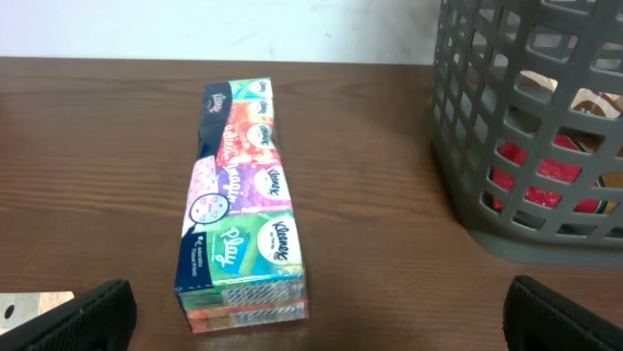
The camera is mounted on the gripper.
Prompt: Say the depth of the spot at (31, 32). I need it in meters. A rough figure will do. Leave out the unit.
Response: 0.55

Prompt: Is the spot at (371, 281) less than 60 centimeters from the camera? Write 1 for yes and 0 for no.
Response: 1

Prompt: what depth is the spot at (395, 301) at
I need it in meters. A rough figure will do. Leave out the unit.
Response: 0.25

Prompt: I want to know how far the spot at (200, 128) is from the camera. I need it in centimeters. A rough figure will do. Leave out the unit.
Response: 31

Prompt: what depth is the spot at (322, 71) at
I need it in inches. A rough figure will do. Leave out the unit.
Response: 22

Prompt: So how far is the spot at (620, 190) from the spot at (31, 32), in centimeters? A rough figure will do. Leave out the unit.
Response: 76

